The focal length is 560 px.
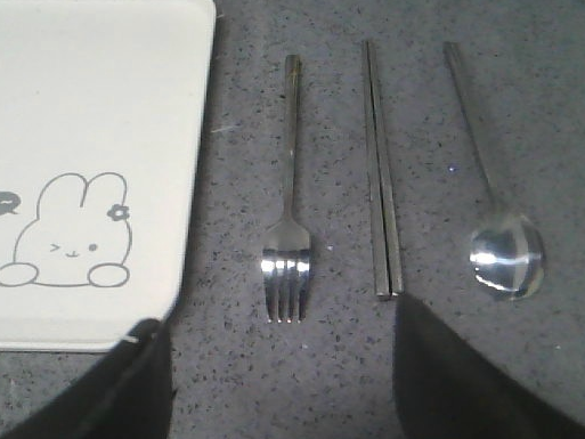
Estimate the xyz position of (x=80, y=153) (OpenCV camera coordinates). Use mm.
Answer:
(-124, -39, 324)

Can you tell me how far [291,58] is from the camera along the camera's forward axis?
0.367 metres

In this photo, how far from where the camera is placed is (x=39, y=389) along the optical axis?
0.255 m

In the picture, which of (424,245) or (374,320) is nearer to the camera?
(374,320)

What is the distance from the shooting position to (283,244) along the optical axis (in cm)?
29.1

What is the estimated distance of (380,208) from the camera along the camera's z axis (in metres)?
0.303

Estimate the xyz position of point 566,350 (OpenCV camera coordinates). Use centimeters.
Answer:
(12.5, 6.0, 26.5)

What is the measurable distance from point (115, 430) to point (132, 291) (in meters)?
0.203

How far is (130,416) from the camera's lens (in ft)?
0.291

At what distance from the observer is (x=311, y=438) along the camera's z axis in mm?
244

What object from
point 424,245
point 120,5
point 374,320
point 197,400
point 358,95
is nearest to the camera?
point 197,400

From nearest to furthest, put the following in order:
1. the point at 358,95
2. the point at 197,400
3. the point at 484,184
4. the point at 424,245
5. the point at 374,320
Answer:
the point at 197,400
the point at 374,320
the point at 424,245
the point at 484,184
the point at 358,95

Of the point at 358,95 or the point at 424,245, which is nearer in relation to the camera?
the point at 424,245

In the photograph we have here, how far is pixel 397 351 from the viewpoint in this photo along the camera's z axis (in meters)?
0.116

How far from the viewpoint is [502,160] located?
1.064ft

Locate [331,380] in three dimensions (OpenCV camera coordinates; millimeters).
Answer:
(17, 72, 257)

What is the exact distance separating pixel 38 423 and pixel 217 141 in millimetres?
266

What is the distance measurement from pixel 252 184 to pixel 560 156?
17.5 centimetres

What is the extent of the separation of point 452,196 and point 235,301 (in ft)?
0.431

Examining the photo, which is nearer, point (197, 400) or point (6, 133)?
point (197, 400)

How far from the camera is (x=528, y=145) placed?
330 millimetres

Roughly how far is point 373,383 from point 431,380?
6.64 inches

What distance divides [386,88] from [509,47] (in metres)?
0.092
